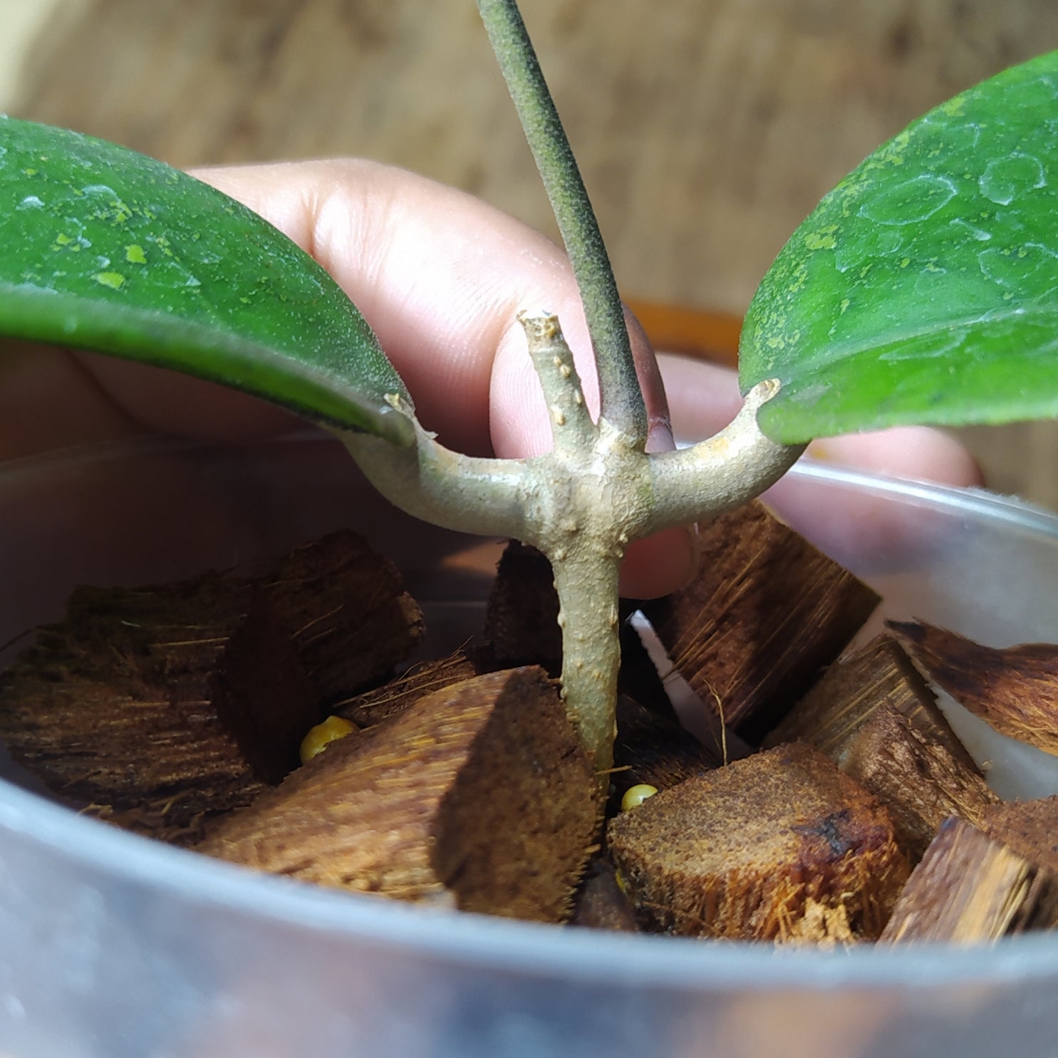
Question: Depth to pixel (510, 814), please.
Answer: about 11.4 centimeters

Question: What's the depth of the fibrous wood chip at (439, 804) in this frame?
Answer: about 11.0 centimeters

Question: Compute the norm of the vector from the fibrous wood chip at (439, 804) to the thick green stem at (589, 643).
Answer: about 2.6 centimeters

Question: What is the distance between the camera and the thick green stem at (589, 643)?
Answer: about 13.2 centimeters

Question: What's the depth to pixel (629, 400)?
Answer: about 12.9 centimeters

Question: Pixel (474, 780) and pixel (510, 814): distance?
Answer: about 0.4 centimeters

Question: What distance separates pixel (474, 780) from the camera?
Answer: about 11.3 centimeters

